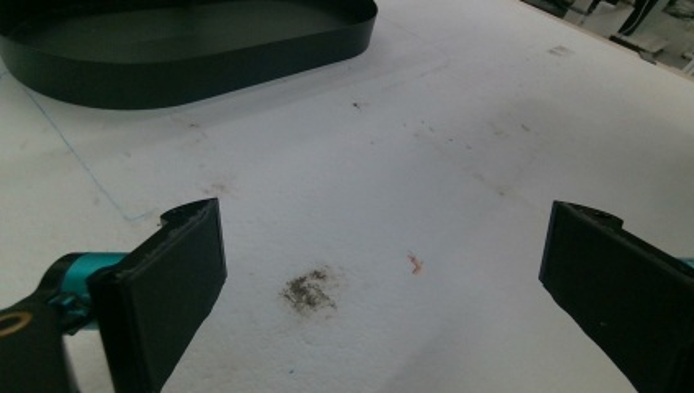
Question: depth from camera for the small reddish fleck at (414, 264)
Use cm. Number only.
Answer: 17.6

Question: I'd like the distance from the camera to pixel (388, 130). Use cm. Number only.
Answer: 25.2

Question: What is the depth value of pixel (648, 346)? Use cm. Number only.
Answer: 6.5

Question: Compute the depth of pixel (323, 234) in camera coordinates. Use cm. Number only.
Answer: 17.7

